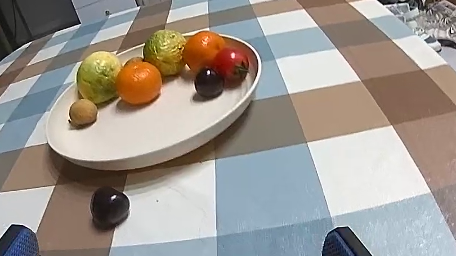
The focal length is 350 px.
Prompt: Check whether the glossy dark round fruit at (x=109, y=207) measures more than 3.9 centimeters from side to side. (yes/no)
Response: No.

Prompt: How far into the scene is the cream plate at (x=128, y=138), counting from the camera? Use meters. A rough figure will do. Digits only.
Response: 0.29

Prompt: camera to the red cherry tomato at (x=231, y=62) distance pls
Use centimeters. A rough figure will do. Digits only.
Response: 29

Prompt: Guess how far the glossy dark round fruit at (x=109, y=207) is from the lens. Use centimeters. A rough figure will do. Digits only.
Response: 21

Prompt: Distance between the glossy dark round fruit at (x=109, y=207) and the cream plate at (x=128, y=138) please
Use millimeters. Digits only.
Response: 88

